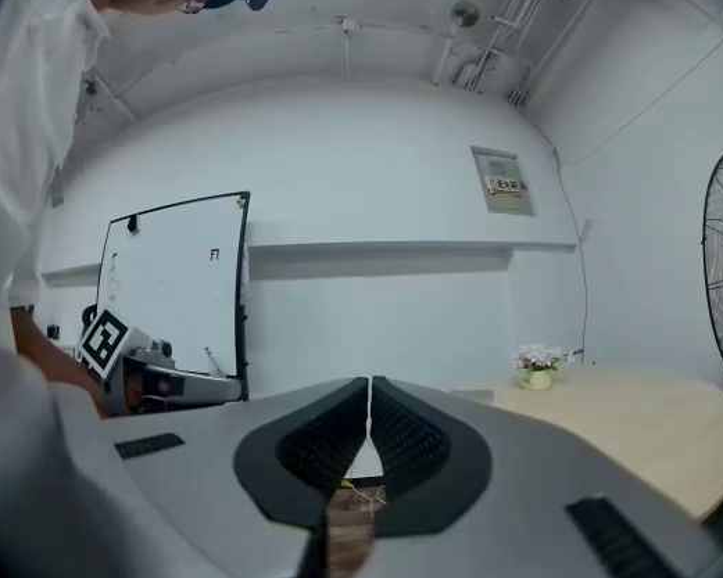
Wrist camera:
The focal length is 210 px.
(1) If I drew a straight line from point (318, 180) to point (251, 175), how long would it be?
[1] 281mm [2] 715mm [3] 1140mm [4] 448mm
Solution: [4]
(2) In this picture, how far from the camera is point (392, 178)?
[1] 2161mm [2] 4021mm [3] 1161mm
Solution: [3]
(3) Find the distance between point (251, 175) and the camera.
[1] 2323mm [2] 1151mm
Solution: [2]
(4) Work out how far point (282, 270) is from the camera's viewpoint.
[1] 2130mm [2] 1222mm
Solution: [2]
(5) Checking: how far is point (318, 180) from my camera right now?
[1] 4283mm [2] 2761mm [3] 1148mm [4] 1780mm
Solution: [3]
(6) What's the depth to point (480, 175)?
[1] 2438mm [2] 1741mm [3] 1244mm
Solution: [3]
